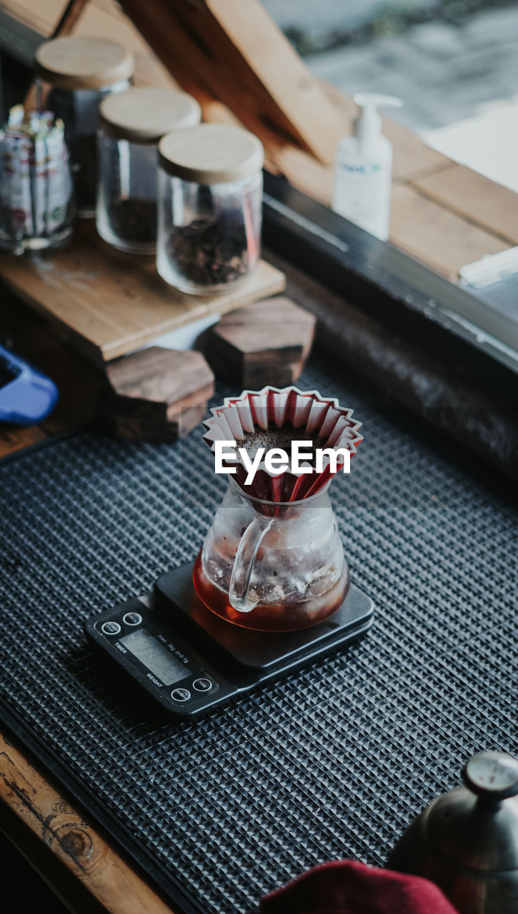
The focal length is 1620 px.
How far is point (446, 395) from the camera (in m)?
1.41
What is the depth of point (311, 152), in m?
1.64
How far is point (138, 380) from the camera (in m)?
1.37
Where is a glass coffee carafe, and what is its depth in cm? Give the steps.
Pixel: (273, 561)
Endpoints: (196, 560), (346, 565)
Size in pixels = √((346 - 196)² + (565 - 560)²) = 150 px
Actual size ≈ 10.6 cm
Depth = focal length × actual size / size in pixels = 1620 × 10.6 / 150 = 114.5 cm
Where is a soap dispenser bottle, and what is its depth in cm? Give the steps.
Pixel: (365, 169)
Endpoints: (364, 228), (369, 92)
Size in pixels = √((369 - 364)² + (228 - 92)²) = 136 px
Actual size ≈ 12.5 cm
Depth = focal length × actual size / size in pixels = 1620 × 12.5 / 136 = 148.9 cm
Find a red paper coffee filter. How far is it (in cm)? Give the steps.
Pixel: (282, 416)
Endpoints: (207, 430), (359, 441)
Size in pixels = √((359 - 207)² + (441 - 430)²) = 152 px
Actual size ≈ 10.6 cm
Depth = focal length × actual size / size in pixels = 1620 × 10.6 / 152 = 113.0 cm
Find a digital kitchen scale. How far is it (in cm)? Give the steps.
Pixel: (208, 645)
Endpoints: (93, 643), (371, 623)
Size in pixels = √((371 - 93)² + (643 - 623)²) = 279 px
Actual size ≈ 19.9 cm
Depth = focal length × actual size / size in pixels = 1620 × 19.9 / 279 = 115.5 cm
